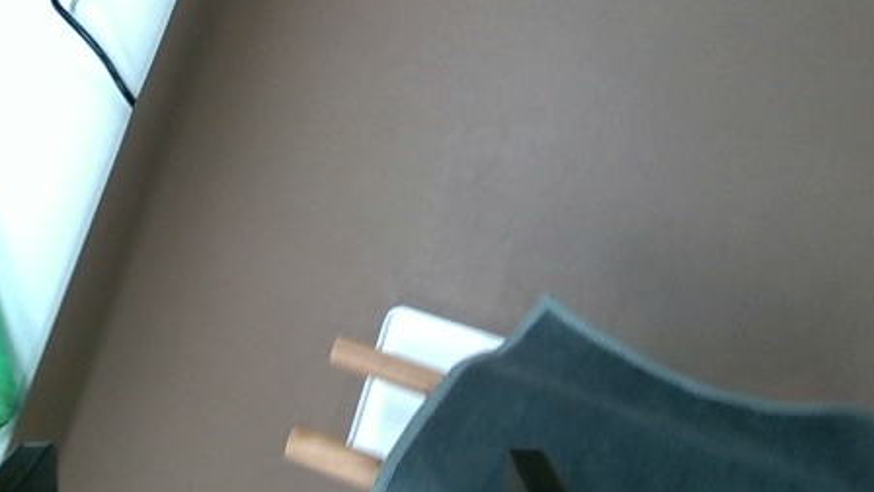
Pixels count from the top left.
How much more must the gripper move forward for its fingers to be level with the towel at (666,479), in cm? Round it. 14
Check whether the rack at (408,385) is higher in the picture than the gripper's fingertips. yes
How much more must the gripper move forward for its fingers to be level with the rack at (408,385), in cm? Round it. 19
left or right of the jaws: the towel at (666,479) right
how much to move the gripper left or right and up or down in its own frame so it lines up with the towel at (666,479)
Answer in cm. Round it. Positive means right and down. (15, 8)
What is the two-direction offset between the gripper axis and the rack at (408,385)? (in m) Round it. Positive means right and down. (0.05, 0.05)
